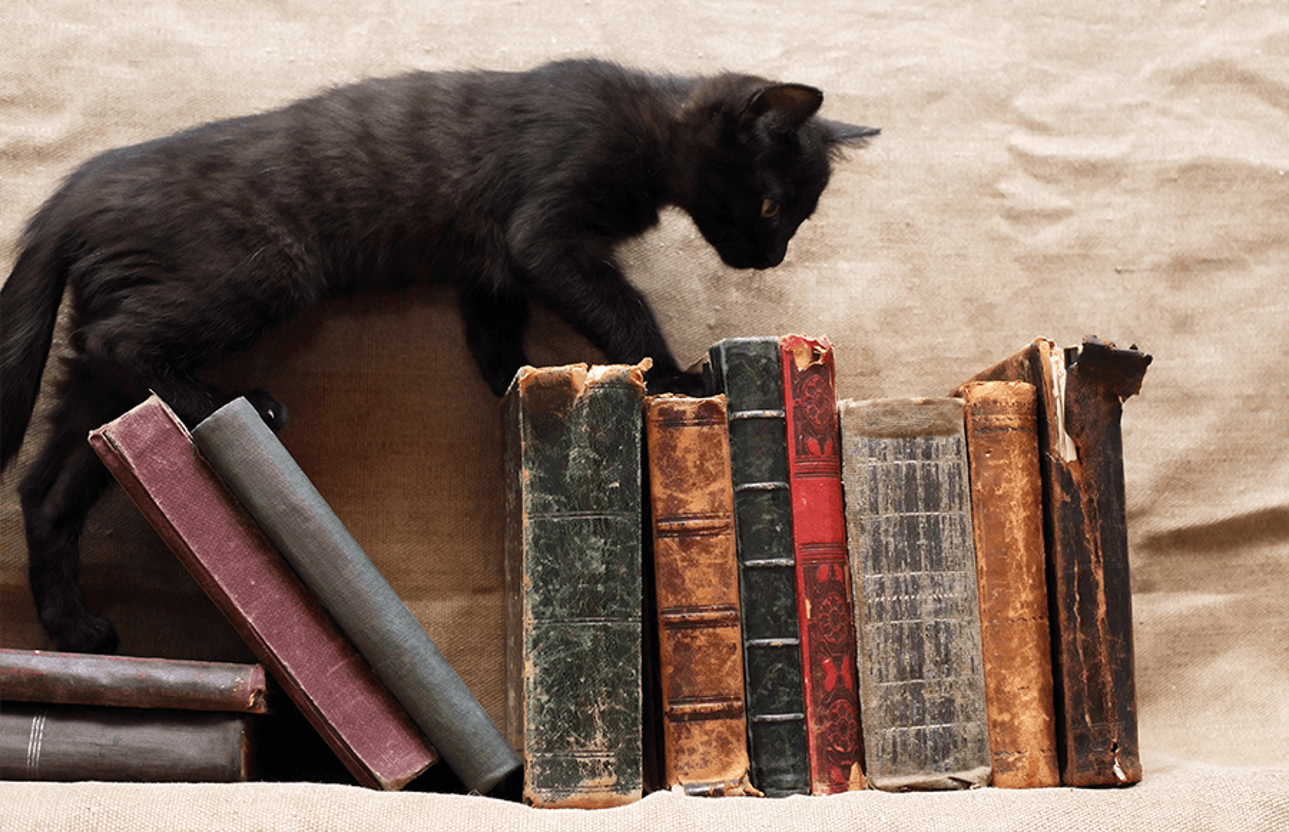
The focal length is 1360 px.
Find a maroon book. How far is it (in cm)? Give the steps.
Position in the image: (822, 563)
Endpoints: (805, 340), (839, 791)
Size in the image = sqrt((839 - 805)^2 + (791 - 340)^2) = 452 px
True size: about 19.2 cm
Depth = focal length * true size / size in the image = 1360 * 19.2 / 452 = 57.8 cm
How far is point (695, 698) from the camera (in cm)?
56.5
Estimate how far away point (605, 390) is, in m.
0.566
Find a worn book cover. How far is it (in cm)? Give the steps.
Position in the image: (766, 564)
Endpoints: (745, 341), (779, 796)
Size in the image = sqrt((779 - 745)^2 + (796 - 341)^2) = 456 px
True size: about 19.3 cm
Depth = focal length * true size / size in the image = 1360 * 19.3 / 456 = 57.6 cm
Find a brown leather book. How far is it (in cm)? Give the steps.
Position in the image: (1087, 549)
Endpoints: (1074, 347), (1100, 785)
Size in the image = sqrt((1100 - 1074)^2 + (785 - 347)^2) = 439 px
True size: about 18.6 cm
Depth = focal length * true size / size in the image = 1360 * 18.6 / 439 = 57.6 cm
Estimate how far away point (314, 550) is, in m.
0.564
